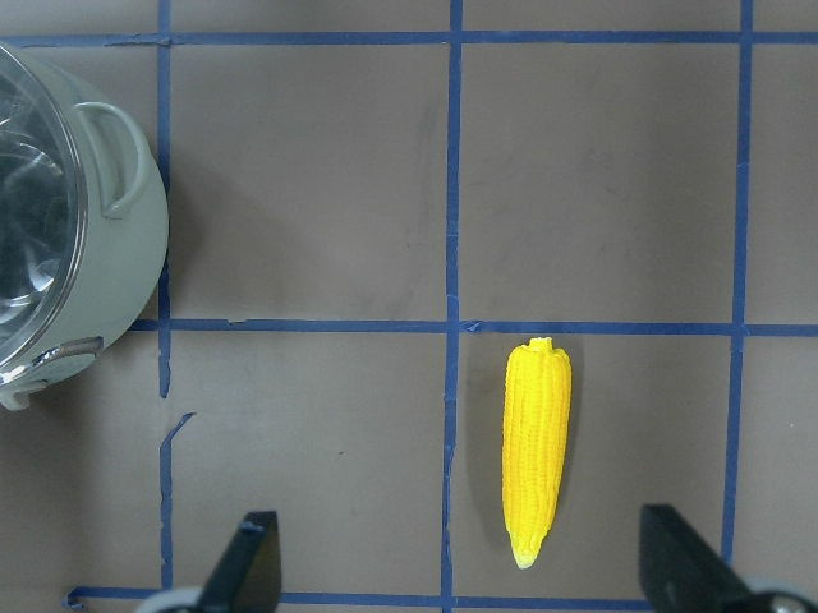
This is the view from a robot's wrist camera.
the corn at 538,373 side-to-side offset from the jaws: 8.3 cm right.
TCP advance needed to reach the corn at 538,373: 29.4 cm.
